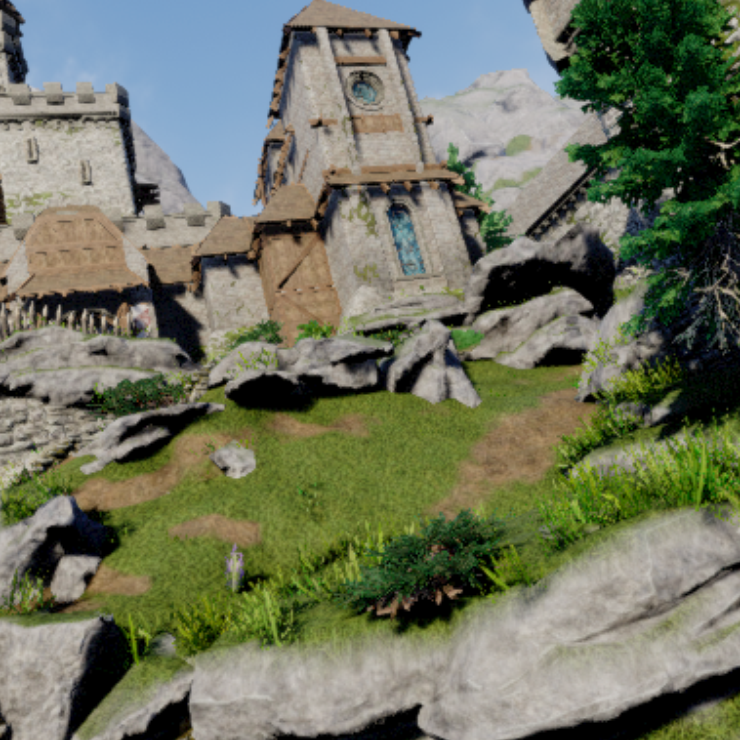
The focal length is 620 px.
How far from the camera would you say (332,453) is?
52.2ft

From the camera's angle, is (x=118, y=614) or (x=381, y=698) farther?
(x=118, y=614)

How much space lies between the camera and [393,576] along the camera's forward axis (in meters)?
7.05

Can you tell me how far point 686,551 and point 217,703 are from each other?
5838mm

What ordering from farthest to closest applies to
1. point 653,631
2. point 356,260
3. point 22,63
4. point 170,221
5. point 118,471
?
point 22,63
point 170,221
point 356,260
point 118,471
point 653,631

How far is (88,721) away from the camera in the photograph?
854 cm

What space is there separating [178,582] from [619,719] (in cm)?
820

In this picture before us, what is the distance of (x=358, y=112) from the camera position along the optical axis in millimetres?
31521

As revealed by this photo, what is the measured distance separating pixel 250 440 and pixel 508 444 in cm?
670

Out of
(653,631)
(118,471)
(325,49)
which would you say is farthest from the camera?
(325,49)

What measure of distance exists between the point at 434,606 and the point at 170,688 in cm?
388

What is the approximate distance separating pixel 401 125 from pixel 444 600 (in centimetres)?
2861

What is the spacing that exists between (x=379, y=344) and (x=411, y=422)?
2.89m

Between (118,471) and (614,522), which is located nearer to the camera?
(614,522)

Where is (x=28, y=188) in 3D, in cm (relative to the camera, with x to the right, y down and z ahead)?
(-2828, -1507, 5241)

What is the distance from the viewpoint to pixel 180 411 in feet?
53.6

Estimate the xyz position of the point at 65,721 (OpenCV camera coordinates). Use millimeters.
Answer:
(-4080, 4719, 8376)

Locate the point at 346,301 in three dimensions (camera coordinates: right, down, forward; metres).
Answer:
(-1.11, -3.36, 30.74)

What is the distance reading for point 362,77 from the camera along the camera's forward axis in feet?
106

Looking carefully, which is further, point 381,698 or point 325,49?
point 325,49

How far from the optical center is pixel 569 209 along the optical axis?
128ft

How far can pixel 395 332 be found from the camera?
78.3 feet

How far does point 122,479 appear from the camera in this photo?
15.1 m
